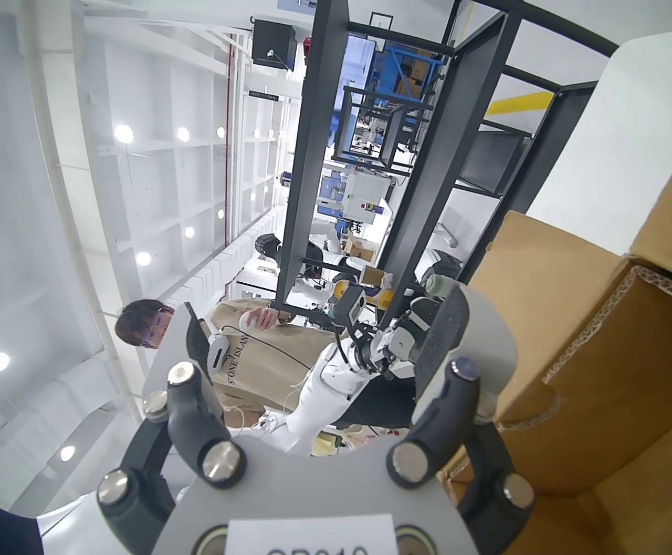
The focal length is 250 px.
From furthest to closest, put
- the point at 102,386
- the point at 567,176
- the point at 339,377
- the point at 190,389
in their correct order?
the point at 102,386 → the point at 339,377 → the point at 567,176 → the point at 190,389

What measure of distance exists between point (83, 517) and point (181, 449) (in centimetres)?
54.6

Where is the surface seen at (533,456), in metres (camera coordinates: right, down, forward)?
(0.175, 0.162, 0.207)

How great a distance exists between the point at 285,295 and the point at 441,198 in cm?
48.8

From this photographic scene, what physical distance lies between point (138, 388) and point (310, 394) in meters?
4.128

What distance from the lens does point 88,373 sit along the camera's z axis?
3.033 meters

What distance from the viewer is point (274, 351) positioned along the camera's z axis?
0.831m

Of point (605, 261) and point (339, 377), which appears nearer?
point (605, 261)

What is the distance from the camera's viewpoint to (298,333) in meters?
0.882

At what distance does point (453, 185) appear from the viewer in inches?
21.03

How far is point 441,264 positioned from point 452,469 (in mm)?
1199

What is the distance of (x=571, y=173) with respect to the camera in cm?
35.4

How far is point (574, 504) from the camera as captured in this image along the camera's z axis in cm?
22.0

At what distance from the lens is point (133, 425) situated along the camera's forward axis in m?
3.609

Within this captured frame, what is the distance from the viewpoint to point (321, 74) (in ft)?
1.659

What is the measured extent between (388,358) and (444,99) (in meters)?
0.717

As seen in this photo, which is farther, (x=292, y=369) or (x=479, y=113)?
(x=292, y=369)

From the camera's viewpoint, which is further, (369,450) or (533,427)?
(533,427)

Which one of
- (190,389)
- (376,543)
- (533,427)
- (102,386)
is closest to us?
(376,543)

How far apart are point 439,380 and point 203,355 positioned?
0.085 meters

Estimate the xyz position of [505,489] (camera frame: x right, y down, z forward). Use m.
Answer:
(0.044, 0.056, 0.061)

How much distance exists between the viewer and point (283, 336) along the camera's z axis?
0.862 m

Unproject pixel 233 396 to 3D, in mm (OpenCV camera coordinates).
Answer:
(-319, 404, 809)
